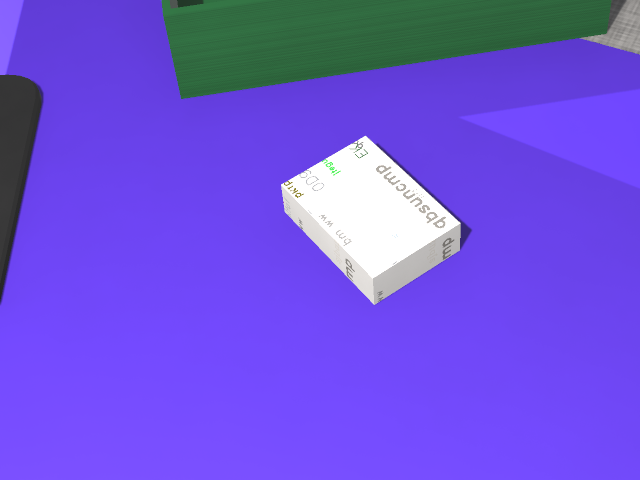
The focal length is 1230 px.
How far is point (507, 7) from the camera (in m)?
0.827
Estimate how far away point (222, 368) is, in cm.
70.5
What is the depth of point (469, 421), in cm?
67.2
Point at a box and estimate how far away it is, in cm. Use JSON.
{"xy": [371, 219], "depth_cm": 73.2}
